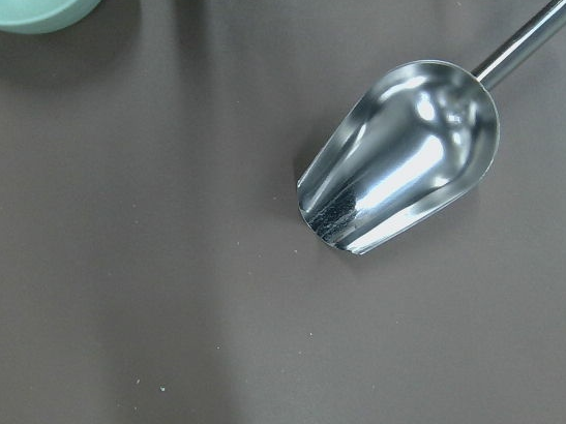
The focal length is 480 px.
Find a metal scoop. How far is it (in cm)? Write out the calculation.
Pixel: (405, 156)
Edge pixels: (408, 63), (496, 151)
Size in the image = √((496 − 408)² + (151 − 63)²) = 124 px
Physical size ≈ 8.4 cm
Distance from the camera = focal length × physical size ÷ size in the image = 480 × 8.4 ÷ 124 = 32.5 cm
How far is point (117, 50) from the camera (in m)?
0.36
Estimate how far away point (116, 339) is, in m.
0.35
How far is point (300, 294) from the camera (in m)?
0.36
